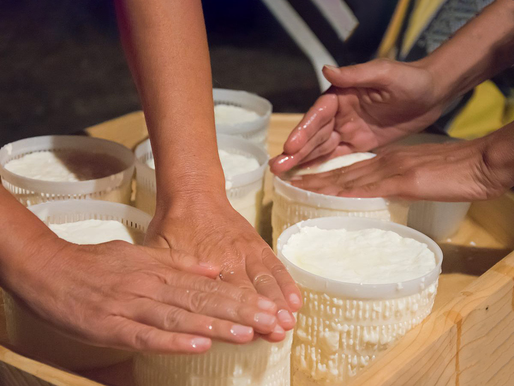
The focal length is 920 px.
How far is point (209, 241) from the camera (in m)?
0.615
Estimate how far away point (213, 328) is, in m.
0.538
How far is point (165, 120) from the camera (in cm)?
67.1
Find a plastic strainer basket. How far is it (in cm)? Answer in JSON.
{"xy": [42, 331], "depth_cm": 59.7}
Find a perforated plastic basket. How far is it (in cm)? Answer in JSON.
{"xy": [249, 104], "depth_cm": 96.1}
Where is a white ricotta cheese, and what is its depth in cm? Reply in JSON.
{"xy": [359, 255], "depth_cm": 64.0}
